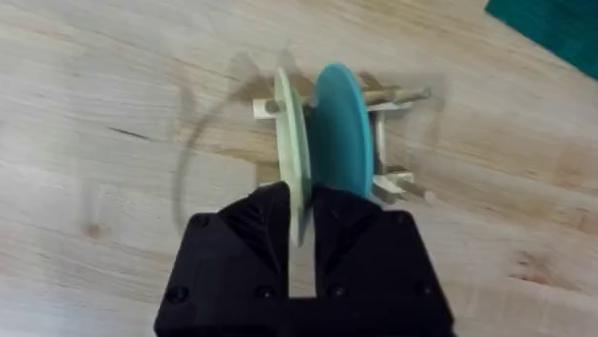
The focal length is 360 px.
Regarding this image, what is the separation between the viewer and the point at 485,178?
317 millimetres

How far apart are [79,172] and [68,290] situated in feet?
0.325

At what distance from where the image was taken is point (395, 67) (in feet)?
0.975

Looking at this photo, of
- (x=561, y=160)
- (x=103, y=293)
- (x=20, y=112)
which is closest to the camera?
(x=20, y=112)

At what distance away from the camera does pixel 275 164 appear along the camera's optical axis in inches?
11.74

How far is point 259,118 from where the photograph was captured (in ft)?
0.917

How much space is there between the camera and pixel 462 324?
33.2 cm

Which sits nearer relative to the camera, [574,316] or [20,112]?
[20,112]

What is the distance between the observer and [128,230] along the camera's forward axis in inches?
11.58

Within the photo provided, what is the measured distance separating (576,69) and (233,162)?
1.007 feet

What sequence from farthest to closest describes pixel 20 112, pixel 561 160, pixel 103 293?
pixel 561 160 → pixel 103 293 → pixel 20 112

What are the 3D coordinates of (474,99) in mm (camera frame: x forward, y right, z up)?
(307, 150, 59)

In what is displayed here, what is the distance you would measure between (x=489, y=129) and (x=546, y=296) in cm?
16.9

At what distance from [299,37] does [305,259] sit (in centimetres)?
18.4

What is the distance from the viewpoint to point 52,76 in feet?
0.899

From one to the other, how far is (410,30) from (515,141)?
13.4 centimetres

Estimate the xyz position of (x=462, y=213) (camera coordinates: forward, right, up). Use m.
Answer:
(0.319, 0.144, -0.040)

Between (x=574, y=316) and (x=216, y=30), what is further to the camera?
(x=574, y=316)

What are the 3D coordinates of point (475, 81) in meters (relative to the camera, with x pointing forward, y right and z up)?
(0.305, 0.150, 0.074)

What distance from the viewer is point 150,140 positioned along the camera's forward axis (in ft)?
0.941

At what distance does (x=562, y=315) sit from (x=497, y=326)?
0.212 feet

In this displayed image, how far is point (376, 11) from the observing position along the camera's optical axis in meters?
0.290
